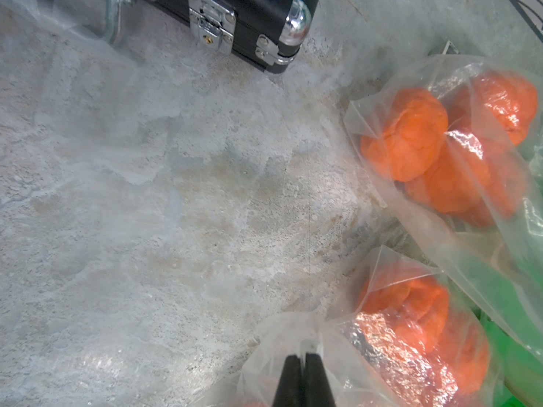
- From the camera's view, to sweep the orange at pixel (401, 154) away from the gripper, do you sweep to the left?
- no
- Assuming x increases rightward, does the orange at pixel (401, 154) have a smaller x-coordinate than the image's centre pixel?
- no
